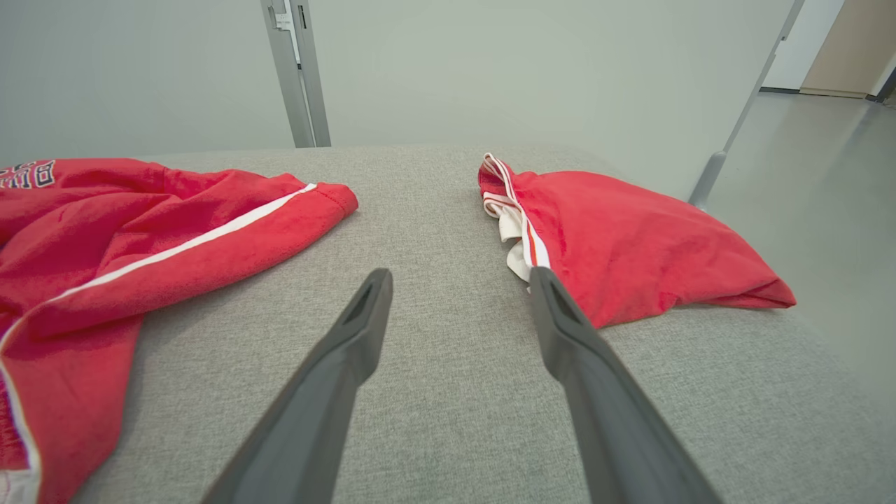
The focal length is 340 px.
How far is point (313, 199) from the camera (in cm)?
26.1
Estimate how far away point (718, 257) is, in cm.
25.6
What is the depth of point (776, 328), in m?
0.236
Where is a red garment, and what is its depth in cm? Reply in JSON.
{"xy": [642, 256], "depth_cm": 24.1}
